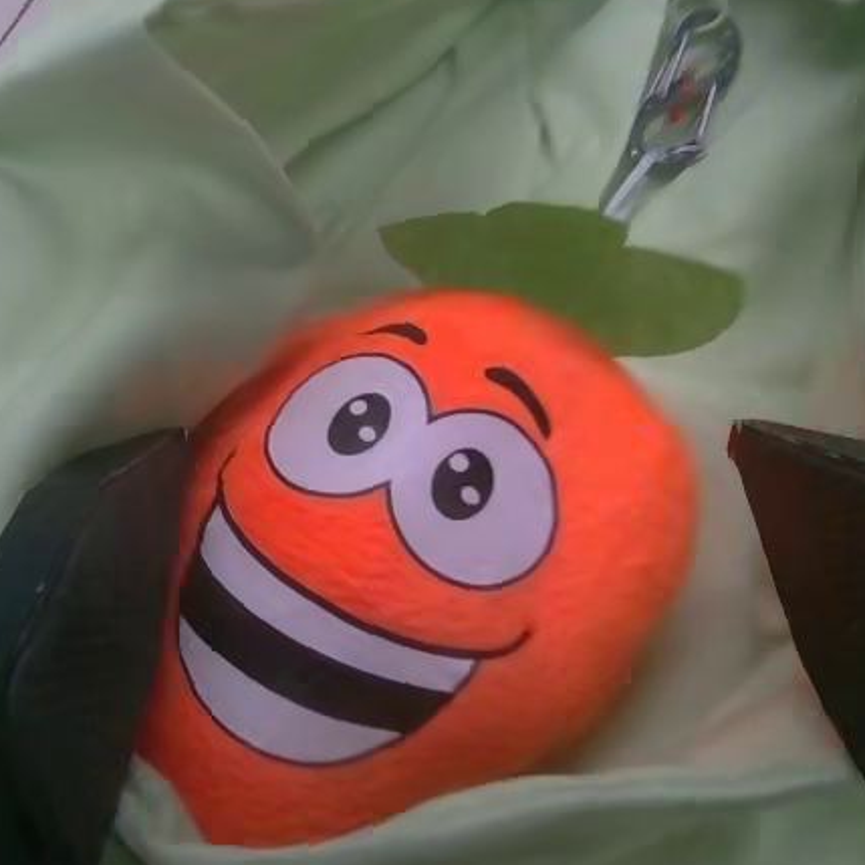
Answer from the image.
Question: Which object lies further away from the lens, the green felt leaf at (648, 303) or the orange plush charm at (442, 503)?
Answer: The green felt leaf.

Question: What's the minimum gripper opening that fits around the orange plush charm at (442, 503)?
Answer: 5.4 centimeters.

